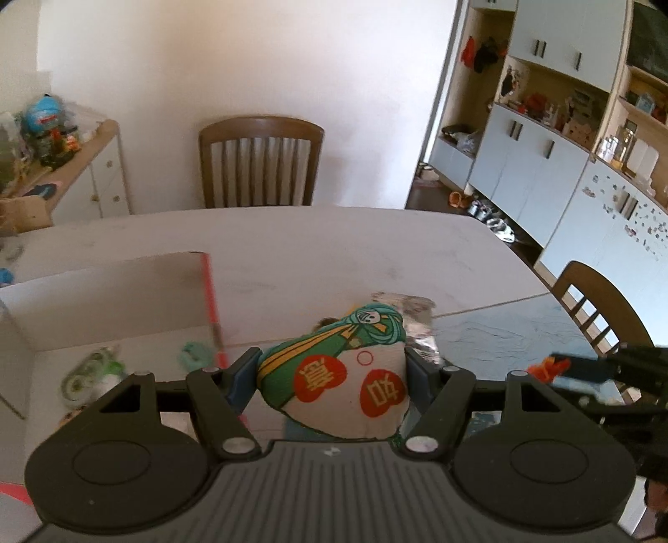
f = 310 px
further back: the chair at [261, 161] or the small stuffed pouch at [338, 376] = The chair
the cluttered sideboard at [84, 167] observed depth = 49.0 cm
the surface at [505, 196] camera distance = 198.4 cm
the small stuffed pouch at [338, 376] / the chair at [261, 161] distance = 94.6 cm
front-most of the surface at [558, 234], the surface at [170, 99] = The surface at [170, 99]
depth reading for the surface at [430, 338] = 34.4 cm
